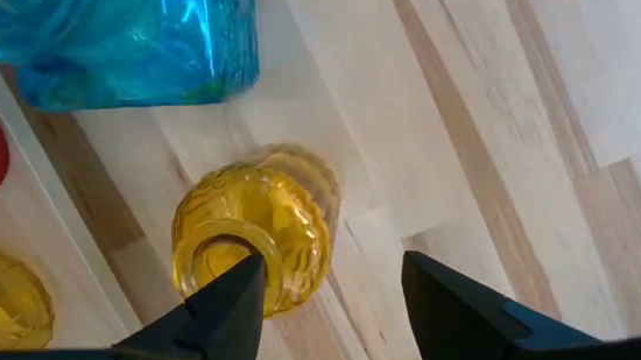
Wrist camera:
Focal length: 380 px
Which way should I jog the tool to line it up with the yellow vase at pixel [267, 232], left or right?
Confirmed: left.
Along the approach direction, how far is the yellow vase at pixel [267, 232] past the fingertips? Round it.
Estimated 2 cm.
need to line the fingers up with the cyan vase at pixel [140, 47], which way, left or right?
Pretty sure it's left.
